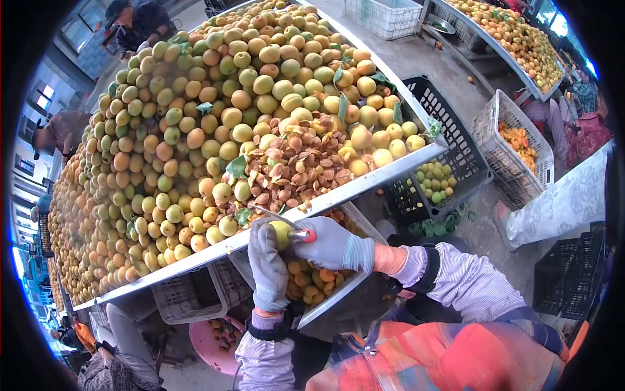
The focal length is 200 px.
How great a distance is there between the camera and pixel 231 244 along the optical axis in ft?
1.110

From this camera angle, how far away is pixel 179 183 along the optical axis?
1.397ft

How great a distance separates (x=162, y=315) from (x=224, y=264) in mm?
361

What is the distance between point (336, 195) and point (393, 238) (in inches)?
19.18

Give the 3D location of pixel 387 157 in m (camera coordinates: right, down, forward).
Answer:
(0.138, -0.074, 0.369)

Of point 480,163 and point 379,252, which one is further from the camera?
point 480,163

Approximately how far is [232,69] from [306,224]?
14.59 inches

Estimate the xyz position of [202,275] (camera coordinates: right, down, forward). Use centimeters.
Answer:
(-51.3, 35.9, 74.4)

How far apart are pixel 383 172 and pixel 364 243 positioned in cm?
14.1

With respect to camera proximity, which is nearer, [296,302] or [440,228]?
[296,302]

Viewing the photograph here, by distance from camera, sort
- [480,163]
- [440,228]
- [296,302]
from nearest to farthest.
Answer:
[296,302]
[480,163]
[440,228]

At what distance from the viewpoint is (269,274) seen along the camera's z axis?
245 millimetres

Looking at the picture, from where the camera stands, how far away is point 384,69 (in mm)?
394

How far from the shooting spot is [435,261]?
0.782 ft

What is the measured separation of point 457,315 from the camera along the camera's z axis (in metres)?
0.220

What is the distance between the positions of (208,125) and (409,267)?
0.449 meters

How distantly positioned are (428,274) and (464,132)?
0.609 meters

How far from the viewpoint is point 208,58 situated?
321 millimetres

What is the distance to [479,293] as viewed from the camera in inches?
7.11

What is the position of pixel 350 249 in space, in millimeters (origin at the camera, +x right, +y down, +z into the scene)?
(44, 71, 253)

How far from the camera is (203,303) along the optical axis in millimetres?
749

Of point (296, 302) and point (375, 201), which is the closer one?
point (296, 302)

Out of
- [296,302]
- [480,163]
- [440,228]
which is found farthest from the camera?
[440,228]
